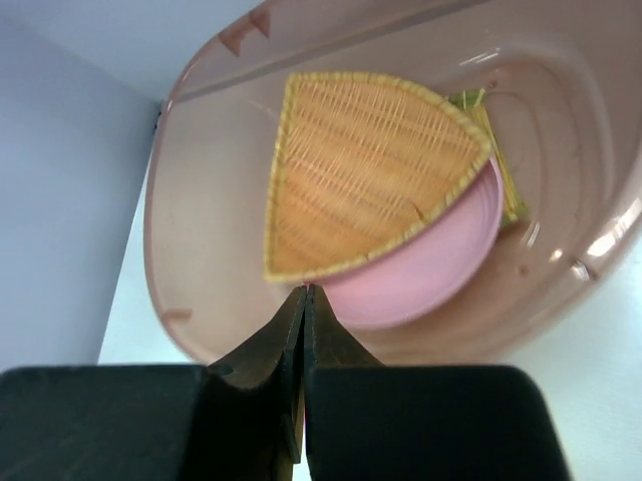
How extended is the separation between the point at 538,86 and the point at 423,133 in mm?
109

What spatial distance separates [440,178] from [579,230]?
11.2cm

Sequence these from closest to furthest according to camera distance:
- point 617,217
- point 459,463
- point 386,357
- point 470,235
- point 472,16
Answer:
point 459,463, point 617,217, point 470,235, point 386,357, point 472,16

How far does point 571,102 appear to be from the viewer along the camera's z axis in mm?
329

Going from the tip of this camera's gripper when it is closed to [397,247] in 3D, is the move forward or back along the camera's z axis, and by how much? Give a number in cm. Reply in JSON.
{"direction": "forward", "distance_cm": 18.6}

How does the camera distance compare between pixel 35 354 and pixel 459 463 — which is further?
pixel 35 354

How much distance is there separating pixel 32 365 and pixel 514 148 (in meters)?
0.78

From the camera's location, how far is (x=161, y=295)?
13.35 inches

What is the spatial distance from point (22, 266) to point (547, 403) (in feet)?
2.48

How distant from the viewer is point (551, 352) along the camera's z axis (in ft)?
0.96

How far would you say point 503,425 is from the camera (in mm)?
30

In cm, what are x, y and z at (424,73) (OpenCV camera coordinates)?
(10.8, -18.1, 42.0)

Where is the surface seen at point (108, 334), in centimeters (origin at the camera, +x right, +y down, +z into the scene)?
(-36.8, 15.6, 67.5)

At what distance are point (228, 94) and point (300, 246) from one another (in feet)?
0.64

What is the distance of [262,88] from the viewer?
44.5 cm

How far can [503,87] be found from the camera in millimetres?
368

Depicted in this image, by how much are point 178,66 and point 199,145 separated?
330mm

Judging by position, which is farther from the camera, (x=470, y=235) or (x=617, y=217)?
(x=470, y=235)

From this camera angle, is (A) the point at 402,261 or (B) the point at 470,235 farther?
(A) the point at 402,261

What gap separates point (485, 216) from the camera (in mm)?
300

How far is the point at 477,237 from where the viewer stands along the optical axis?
0.979 ft

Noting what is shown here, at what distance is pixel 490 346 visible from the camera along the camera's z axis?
0.18 metres

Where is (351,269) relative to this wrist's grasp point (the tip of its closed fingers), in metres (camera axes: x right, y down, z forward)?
(0.030, 0.003, 0.198)

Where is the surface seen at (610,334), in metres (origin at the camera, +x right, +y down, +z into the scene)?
(0.203, 0.064, 0.276)

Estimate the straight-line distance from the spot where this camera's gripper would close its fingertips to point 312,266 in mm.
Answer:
213

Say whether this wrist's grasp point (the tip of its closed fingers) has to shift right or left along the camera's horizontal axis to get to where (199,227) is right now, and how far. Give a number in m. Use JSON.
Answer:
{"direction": "left", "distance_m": 0.123}

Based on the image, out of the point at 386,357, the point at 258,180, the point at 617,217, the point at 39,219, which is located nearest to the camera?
the point at 617,217
